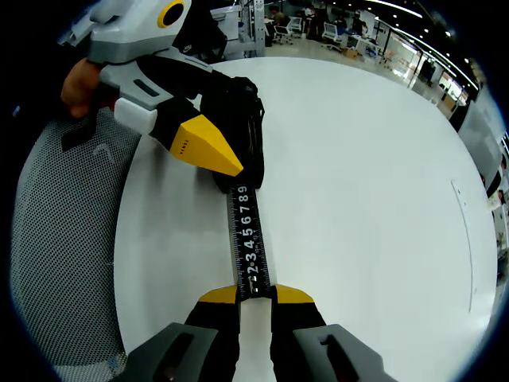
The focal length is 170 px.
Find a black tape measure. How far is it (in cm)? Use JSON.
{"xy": [253, 282], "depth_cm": 10.8}
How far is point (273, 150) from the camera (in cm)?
18.0
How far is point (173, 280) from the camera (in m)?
0.128
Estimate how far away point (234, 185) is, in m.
0.144
